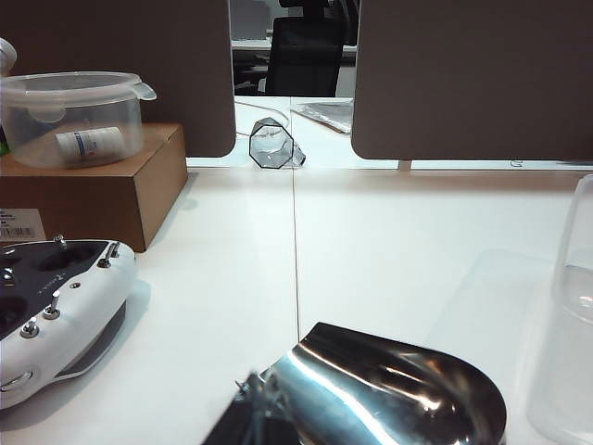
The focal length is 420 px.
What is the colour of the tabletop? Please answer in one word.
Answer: White
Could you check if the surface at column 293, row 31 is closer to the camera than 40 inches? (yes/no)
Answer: no
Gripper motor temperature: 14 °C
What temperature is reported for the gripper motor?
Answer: 14 °C
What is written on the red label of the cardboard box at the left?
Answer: The label on the cardboard box is white rather than red, and it bears a barcode.
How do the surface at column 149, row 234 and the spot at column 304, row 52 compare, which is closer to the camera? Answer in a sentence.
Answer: Pretty sure it's the surface at column 149, row 234.
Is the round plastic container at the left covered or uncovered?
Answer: The round plastic container is covered with a lid.
